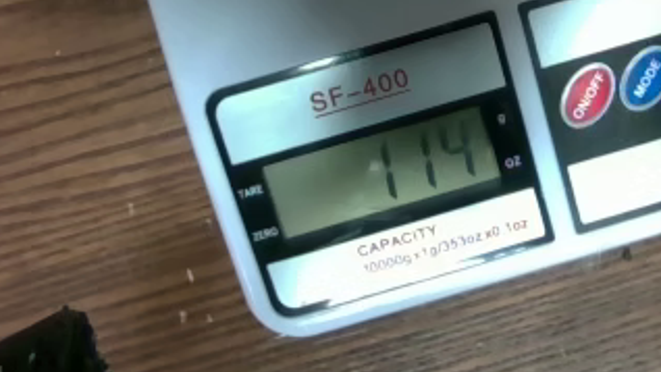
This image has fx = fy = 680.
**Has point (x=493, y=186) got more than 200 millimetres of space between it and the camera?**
no

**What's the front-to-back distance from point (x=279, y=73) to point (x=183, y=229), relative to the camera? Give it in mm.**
roughly 29 millimetres

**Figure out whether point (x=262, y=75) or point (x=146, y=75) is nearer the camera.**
point (x=262, y=75)

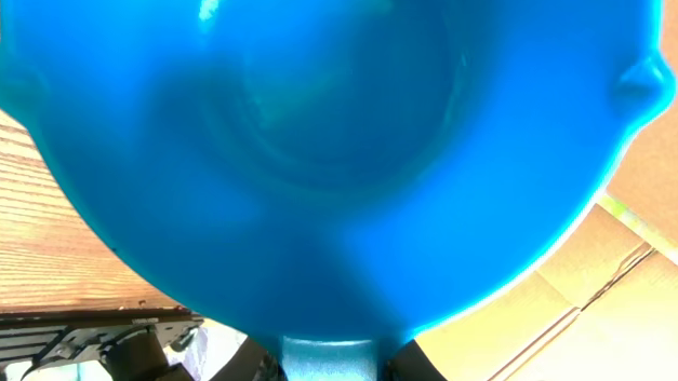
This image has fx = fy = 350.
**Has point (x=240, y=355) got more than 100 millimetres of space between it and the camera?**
no

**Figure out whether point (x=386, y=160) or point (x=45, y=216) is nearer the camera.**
point (x=386, y=160)

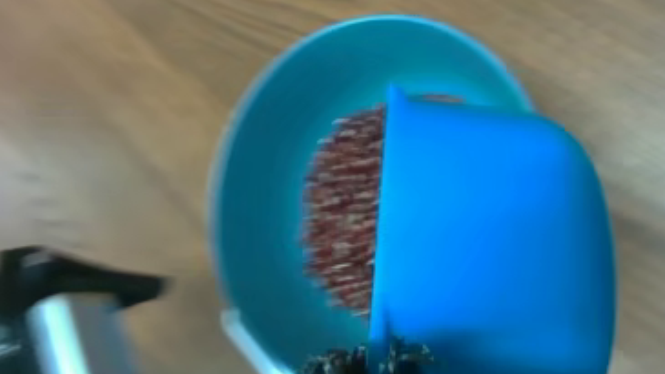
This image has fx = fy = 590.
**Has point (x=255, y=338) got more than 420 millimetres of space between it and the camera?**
no

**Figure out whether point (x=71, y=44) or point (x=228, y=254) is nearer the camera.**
point (x=228, y=254)

